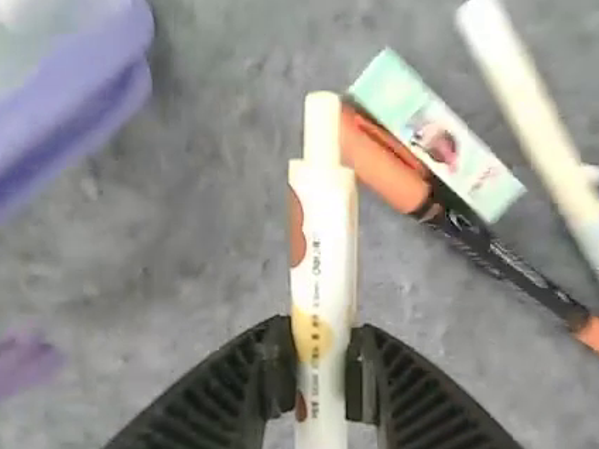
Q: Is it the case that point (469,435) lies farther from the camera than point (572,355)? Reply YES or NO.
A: NO
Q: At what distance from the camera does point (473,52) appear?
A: 19.3 centimetres
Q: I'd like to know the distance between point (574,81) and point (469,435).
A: 14.1 centimetres
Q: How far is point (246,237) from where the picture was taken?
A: 20.5 centimetres
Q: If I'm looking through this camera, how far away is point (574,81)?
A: 19.6 centimetres
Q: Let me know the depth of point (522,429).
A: 22.2 centimetres
